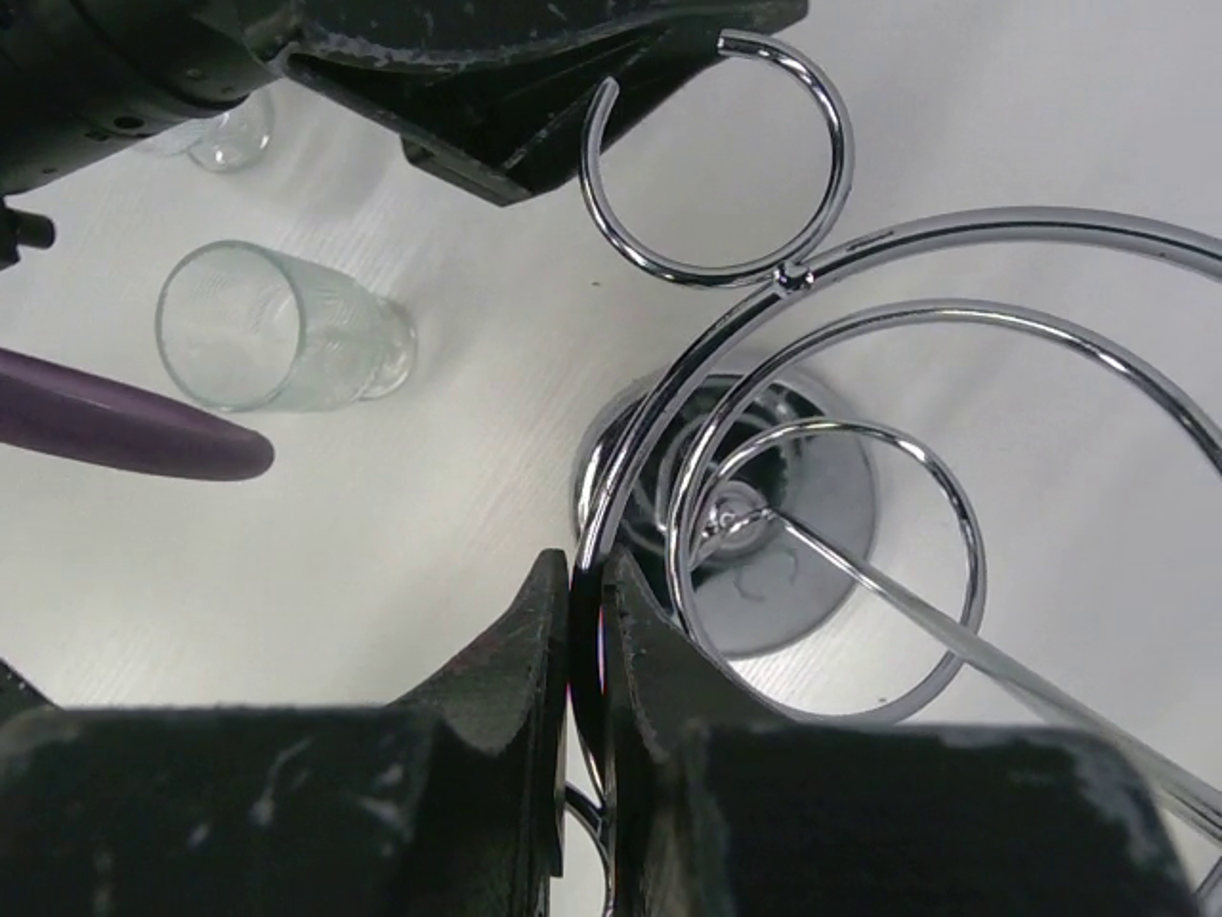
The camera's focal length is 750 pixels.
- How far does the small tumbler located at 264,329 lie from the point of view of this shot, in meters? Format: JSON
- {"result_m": 0.340}
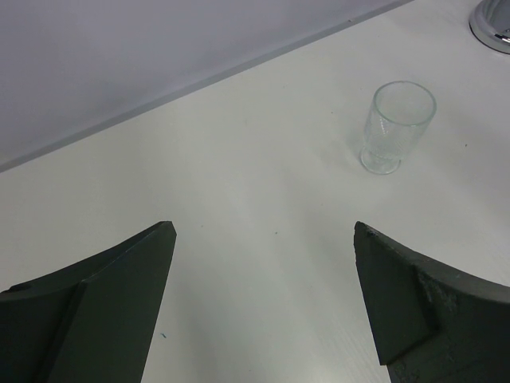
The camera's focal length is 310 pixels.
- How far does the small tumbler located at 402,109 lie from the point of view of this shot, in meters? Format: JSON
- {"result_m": 0.383}
